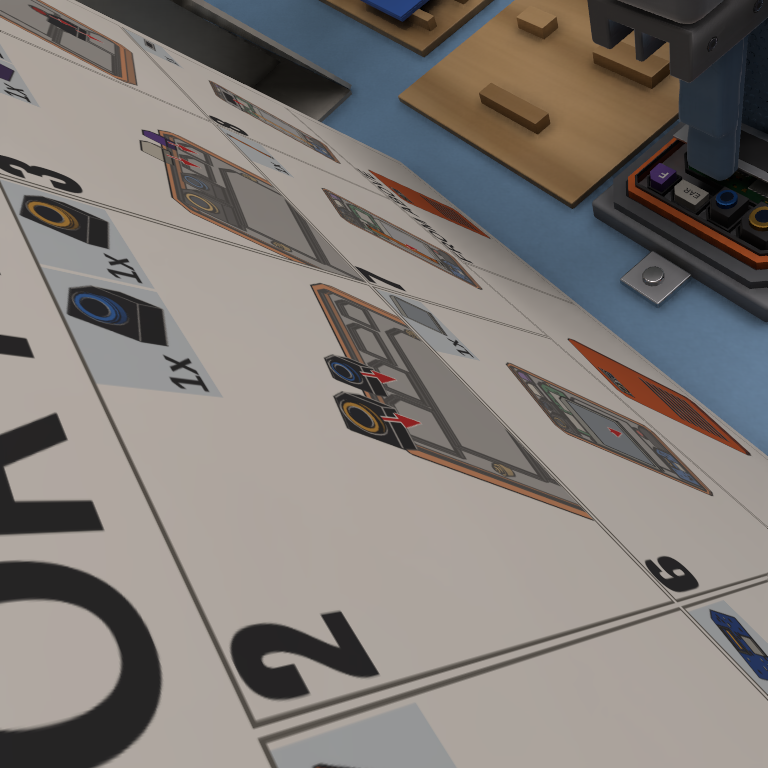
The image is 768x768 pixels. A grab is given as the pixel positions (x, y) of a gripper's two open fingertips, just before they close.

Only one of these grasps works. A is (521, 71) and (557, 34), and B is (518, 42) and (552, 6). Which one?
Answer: B

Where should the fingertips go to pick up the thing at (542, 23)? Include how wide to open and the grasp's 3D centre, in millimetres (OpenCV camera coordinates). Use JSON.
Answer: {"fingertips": [[517, 43], [558, 6]], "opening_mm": 35, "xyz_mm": [97, -225, 450]}

